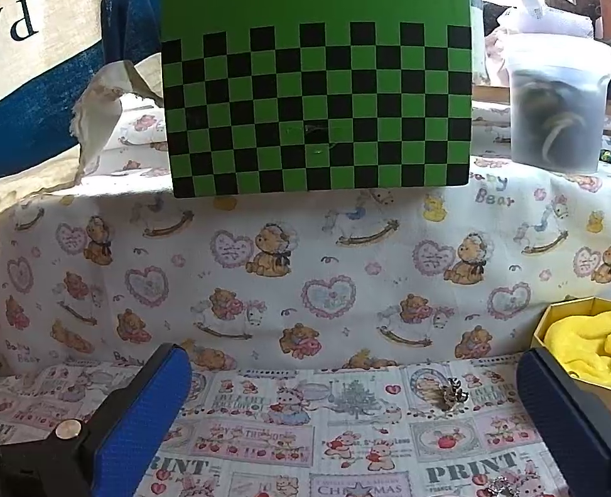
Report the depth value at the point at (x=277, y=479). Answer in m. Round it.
0.18
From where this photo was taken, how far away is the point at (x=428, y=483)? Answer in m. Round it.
0.17
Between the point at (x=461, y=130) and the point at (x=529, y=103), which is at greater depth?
point at (x=529, y=103)
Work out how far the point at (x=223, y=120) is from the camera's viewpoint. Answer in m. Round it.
0.20
